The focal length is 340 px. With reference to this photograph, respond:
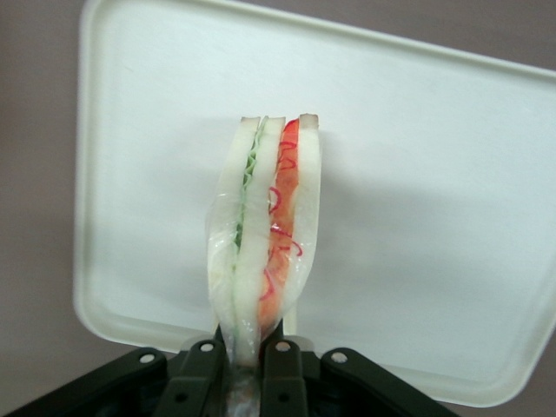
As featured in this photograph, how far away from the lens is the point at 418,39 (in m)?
0.220

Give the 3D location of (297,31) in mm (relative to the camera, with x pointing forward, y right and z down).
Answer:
(220, 11, -119)

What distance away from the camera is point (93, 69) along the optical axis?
23.1 cm

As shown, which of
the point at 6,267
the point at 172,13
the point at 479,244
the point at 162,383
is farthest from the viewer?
the point at 6,267

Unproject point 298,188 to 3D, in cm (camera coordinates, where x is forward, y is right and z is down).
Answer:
(15.7, 0.8, -1.1)

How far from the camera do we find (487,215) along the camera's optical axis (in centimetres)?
25.1

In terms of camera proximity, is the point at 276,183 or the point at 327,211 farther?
the point at 327,211

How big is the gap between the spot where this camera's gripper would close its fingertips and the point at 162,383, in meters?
0.063

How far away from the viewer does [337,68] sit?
226 millimetres

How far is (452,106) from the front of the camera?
23.0 cm

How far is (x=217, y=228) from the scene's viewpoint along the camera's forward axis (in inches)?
5.80

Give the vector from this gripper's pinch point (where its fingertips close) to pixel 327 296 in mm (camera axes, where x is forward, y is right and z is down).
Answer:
(111, 50, 16)

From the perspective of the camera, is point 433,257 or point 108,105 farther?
point 433,257

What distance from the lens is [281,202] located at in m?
0.154

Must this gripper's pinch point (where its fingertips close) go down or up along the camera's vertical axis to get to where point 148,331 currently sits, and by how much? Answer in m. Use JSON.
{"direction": "down", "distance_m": 0.049}

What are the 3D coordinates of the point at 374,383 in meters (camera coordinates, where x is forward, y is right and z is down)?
(0.097, 0.027, 0.049)

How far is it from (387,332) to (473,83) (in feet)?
0.655

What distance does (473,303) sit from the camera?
0.272m

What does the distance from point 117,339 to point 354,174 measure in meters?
0.239

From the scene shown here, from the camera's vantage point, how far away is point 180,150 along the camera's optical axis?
9.64 inches

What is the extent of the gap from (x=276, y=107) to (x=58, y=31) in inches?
6.12

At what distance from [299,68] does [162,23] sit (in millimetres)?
95

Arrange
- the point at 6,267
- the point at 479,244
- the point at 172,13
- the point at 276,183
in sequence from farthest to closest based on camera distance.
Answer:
the point at 6,267 → the point at 479,244 → the point at 172,13 → the point at 276,183

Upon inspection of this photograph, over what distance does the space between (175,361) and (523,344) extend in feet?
0.972

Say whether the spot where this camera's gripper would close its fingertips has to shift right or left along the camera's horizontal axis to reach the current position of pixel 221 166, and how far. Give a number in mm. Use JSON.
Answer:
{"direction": "left", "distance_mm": 31}

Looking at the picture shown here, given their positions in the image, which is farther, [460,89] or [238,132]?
[460,89]
